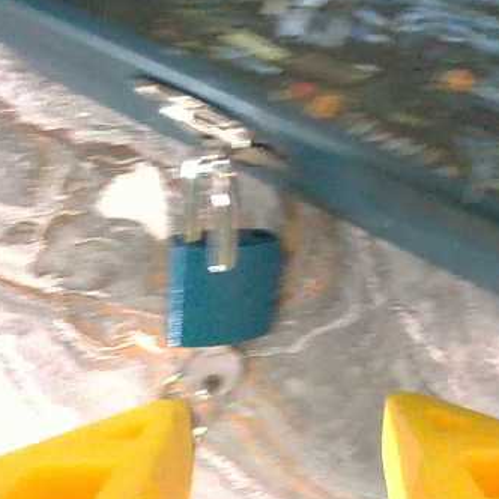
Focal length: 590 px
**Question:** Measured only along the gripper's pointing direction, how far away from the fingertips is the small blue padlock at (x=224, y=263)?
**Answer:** 1.1 in

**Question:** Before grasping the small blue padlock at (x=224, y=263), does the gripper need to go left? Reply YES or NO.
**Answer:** YES

